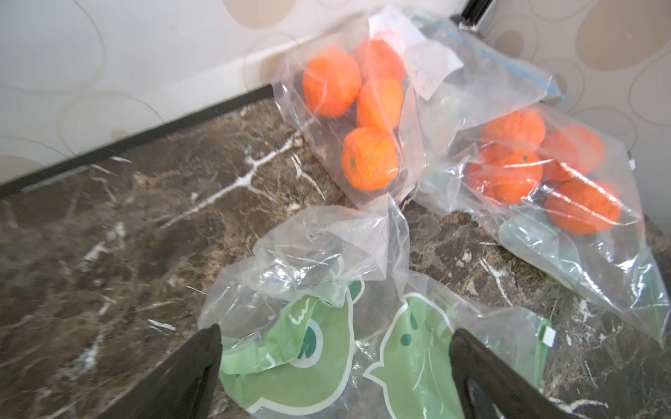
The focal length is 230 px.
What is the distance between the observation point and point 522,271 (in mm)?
304

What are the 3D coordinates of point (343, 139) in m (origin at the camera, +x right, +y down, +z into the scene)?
(0.013, -0.078, 0.282)

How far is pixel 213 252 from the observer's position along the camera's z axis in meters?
0.255

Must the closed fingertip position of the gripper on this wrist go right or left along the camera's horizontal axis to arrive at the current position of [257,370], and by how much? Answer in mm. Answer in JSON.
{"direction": "left", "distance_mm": 64}

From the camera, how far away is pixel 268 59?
343 millimetres

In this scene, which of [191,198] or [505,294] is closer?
[191,198]

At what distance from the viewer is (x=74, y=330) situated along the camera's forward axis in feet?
0.712

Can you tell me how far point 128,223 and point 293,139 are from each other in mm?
203

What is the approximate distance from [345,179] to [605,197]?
0.302 metres

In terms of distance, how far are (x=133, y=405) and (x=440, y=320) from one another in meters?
0.223

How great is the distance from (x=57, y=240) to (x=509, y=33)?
0.754 meters

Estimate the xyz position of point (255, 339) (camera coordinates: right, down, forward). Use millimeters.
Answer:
(-61, 97, 186)

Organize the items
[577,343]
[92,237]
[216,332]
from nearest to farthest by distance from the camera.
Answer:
[216,332]
[92,237]
[577,343]

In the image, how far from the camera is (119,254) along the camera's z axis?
0.242 meters

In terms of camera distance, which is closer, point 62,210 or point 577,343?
point 62,210

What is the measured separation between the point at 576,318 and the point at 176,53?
1.878 ft

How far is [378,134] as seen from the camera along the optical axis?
0.255 meters

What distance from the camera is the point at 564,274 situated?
0.850 ft

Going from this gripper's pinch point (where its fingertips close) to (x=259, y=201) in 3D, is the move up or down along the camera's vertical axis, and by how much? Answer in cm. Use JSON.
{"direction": "up", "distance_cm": 5.8}

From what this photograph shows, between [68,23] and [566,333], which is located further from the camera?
[566,333]

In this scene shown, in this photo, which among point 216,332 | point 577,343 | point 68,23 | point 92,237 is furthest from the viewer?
point 577,343

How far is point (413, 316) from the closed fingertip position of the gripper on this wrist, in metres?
0.120

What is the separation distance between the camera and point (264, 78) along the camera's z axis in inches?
13.86

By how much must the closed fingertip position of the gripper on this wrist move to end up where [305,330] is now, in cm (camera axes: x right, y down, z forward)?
(-2.6, 5.8, 12.7)

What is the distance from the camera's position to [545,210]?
27.6 centimetres

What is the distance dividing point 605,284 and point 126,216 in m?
0.525

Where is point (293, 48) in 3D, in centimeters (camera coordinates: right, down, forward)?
(-6.0, -22.6, 35.2)
